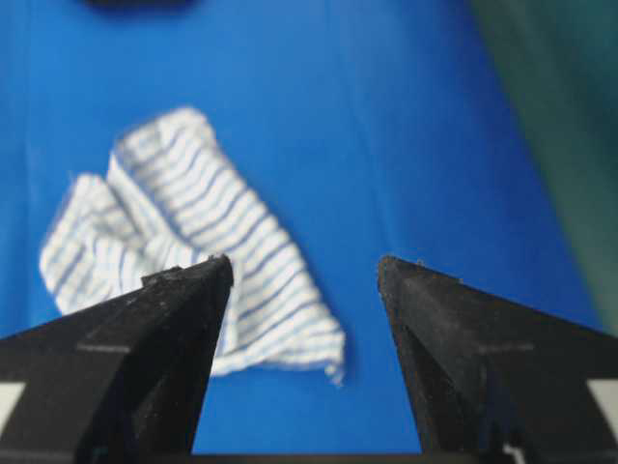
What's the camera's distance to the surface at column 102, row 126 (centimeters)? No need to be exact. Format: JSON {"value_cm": 46}
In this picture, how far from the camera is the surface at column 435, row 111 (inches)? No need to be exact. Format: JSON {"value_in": 20}
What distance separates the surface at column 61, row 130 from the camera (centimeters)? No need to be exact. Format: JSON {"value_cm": 46}
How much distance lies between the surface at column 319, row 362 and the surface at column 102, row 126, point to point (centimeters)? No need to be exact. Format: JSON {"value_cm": 24}
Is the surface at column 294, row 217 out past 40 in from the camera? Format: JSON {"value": false}
